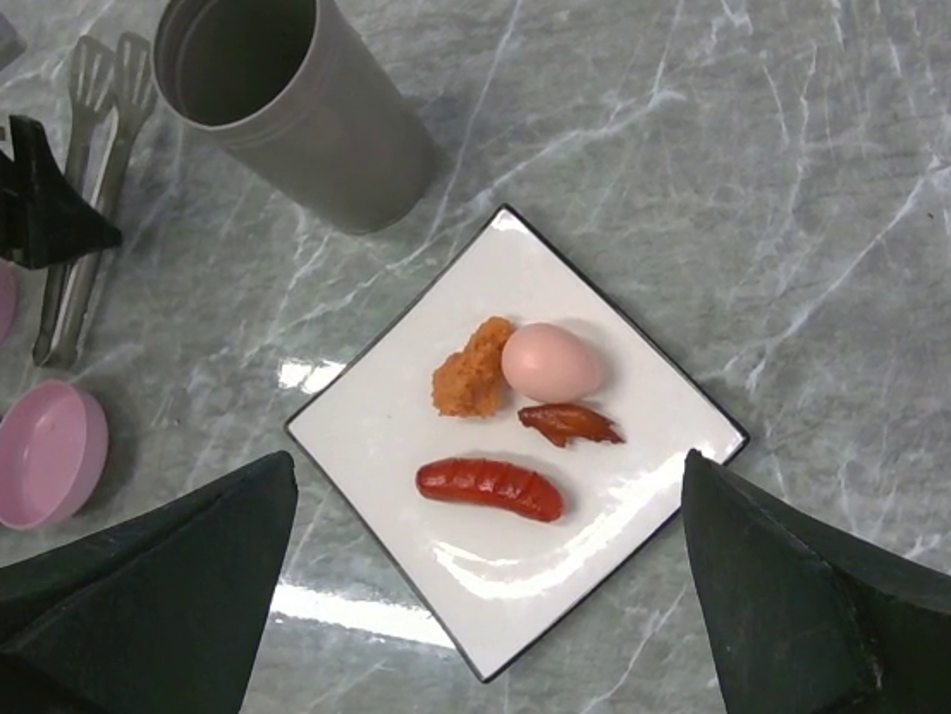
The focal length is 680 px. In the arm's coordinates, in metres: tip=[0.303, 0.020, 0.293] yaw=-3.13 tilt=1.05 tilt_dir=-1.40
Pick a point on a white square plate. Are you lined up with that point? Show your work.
White square plate: pixel (601, 544)
Going straight down, the gripper lands at: (621, 484)
Gap right in the image ≈ -0.012 m
Gap up in the image ≈ -0.035 m
Image right, in the arm's axes = (cos(yaw), sin(yaw)) = (cos(-3.13), sin(-3.13)) = (-1.000, -0.012)
Image up, in the arm's axes = (-sin(yaw), cos(yaw)) = (0.012, -1.000)
Move = gap right * image right + gap up * image up = -0.012 * (-1.000, -0.012) + (-0.035) * (0.012, -1.000) = (0.012, 0.035) m
New position = tip + move = (0.303, 0.020) + (0.012, 0.035) = (0.315, 0.055) m
Length of the move = sqrt(0.012^2 + 0.035^2) = 0.037 m
Lined up (within 0.02 m)? 0.037 >= 0.02, so no
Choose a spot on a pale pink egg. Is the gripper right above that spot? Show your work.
Pale pink egg: pixel (551, 362)
Going straight down, the gripper lands at: (621, 484)
Gap right in the image ≈ -0.035 m
Gap up in the image ≈ 0.070 m
Image right, in the arm's axes = (cos(yaw), sin(yaw)) = (cos(-3.13), sin(-3.13)) = (-1.000, -0.012)
Image up, in the arm's axes = (-sin(yaw), cos(yaw)) = (0.012, -1.000)
Move = gap right * image right + gap up * image up = -0.035 * (-1.000, -0.012) + 0.070 * (0.012, -1.000) = (0.036, -0.070) m
New position = tip + move = (0.303, 0.020) + (0.036, -0.070) = (0.339, -0.050) m
Length of the move = sqrt(0.036^2 + (-0.070)^2) = 0.079 m
Lined up (within 0.02 m)? 0.079 >= 0.02, so no
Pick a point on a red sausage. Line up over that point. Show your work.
Red sausage: pixel (489, 486)
Going straight down, the gripper lands at: (621, 484)
Gap right in the image ≈ -0.077 m
Gap up in the image ≈ -0.001 m
Image right, in the arm's axes = (cos(yaw), sin(yaw)) = (cos(-3.13), sin(-3.13)) = (-1.000, -0.012)
Image up, in the arm's axes = (-sin(yaw), cos(yaw)) = (0.012, -1.000)
Move = gap right * image right + gap up * image up = -0.077 * (-1.000, -0.012) + (-0.001) * (0.012, -1.000) = (0.077, 0.002) m
New position = tip + move = (0.303, 0.020) + (0.077, 0.002) = (0.380, 0.022) m
Length of the move = sqrt(0.077^2 + 0.002^2) = 0.077 m
Lined up before moving (within 0.02 m)? 0.077 >= 0.02, so no
